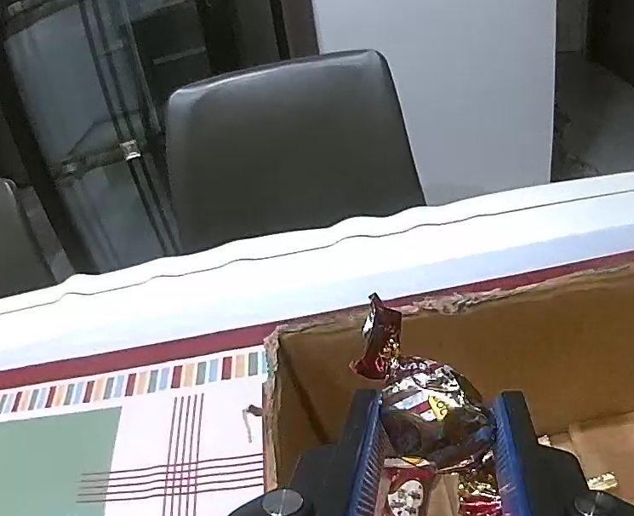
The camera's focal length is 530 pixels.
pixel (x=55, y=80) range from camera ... 129.8 centimetres.
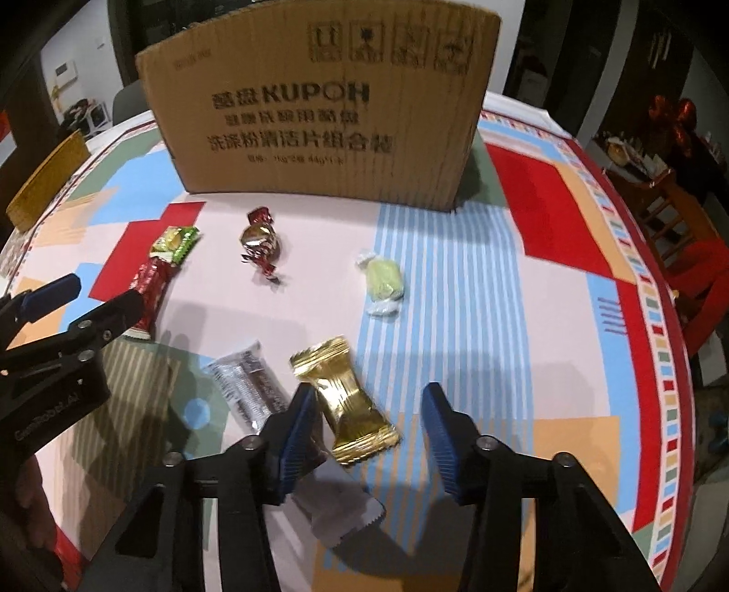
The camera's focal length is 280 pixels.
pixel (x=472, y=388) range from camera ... 13.4 centimetres.
